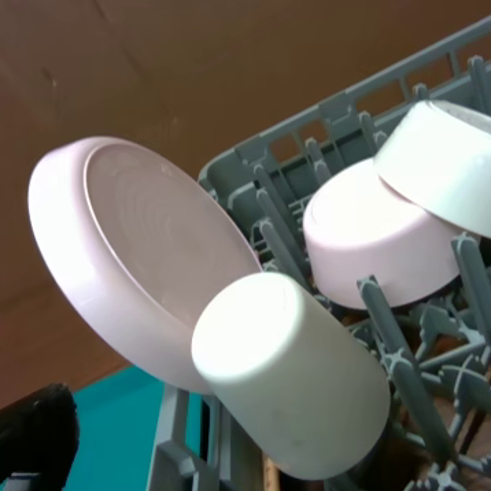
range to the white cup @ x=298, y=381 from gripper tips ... 8.8 cm
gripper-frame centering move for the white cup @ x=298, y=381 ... right 0.4 cm, down 5.4 cm
